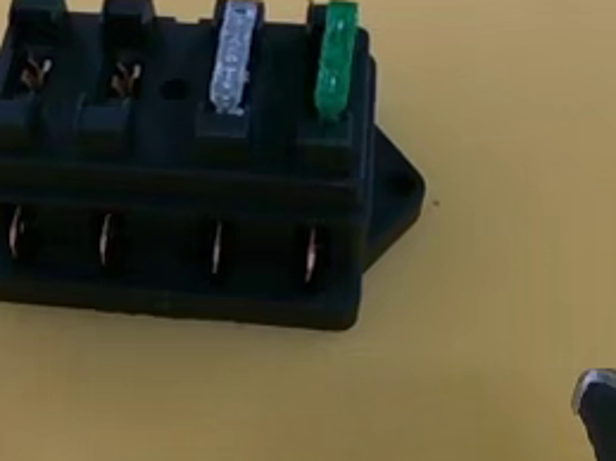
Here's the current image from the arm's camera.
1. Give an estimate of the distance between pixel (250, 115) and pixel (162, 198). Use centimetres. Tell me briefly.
Just about 1.8 cm.
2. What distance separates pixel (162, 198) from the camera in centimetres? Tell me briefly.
Maybe 14.0 cm.
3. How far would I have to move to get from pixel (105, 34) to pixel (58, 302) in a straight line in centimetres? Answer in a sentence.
I'd say 4.4 cm.
